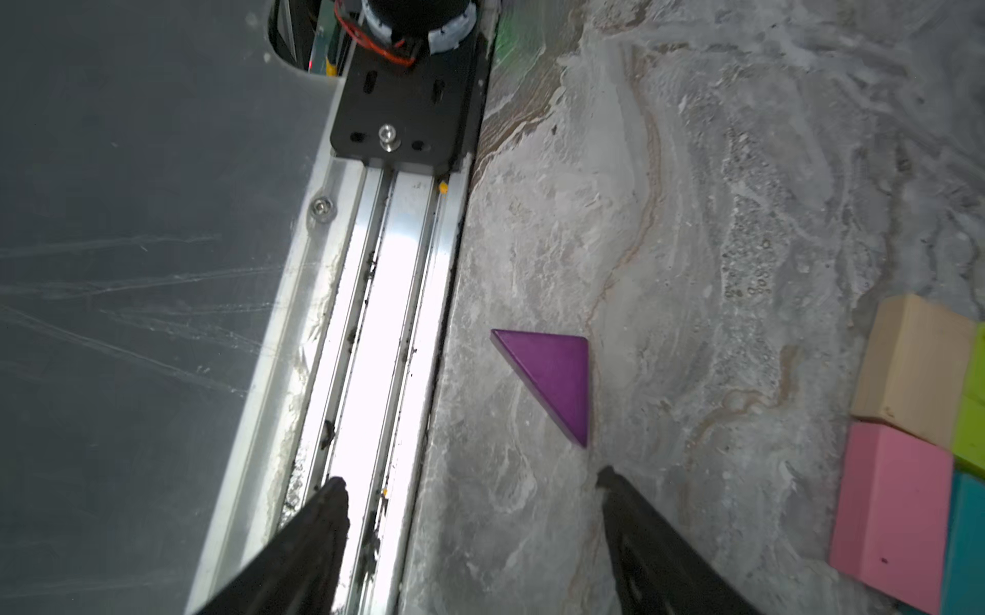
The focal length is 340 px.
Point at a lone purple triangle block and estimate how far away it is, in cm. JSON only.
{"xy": [554, 381], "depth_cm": 14.5}
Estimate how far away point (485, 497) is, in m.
0.16
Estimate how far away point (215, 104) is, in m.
0.21
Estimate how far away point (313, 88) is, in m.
0.21
